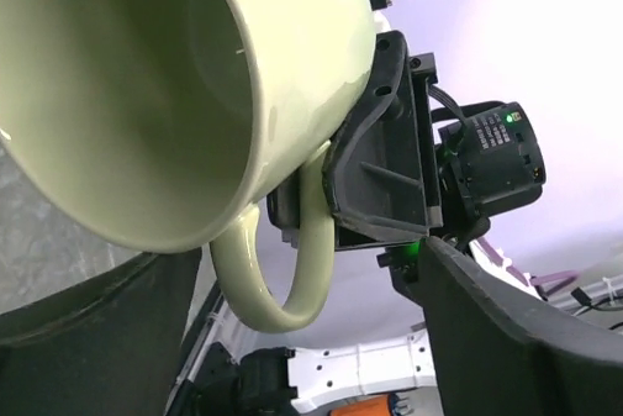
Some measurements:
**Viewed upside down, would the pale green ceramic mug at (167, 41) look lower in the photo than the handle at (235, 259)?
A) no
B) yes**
B

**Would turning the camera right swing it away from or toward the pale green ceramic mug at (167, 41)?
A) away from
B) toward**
A

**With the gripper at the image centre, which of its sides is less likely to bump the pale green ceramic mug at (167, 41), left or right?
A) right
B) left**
A

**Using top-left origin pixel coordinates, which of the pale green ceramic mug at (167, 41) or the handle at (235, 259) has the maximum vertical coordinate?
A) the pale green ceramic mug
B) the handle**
B

